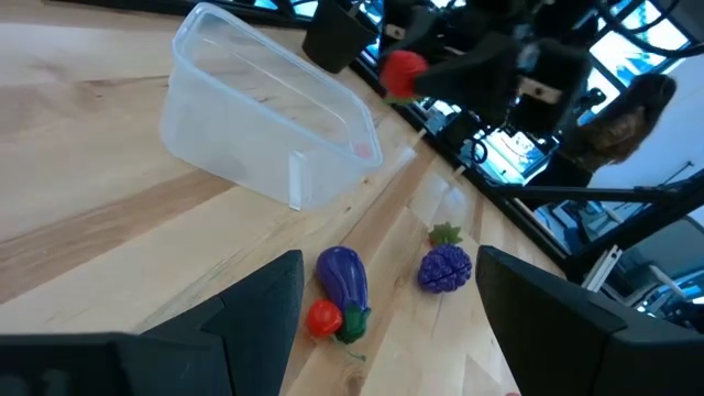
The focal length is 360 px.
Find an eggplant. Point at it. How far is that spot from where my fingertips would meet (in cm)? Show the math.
Where the fingertips would meet: at (388, 264), depth ≈ 11.0 cm
Eggplant: at (341, 273), depth ≈ 27.5 cm
Ahead = object depth - fingertip depth = 27.5 - 11.0 = 16.5 cm
Right of the fingertips ≈ -2.1 cm
Down from the fingertips ≈ 3.6 cm
Distance = √(ahead² + right² + down²) = √(16.5² + (-2.1)² + 3.6²) = 17.0 cm
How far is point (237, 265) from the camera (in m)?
0.249
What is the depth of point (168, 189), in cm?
25.3
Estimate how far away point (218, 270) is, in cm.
23.7
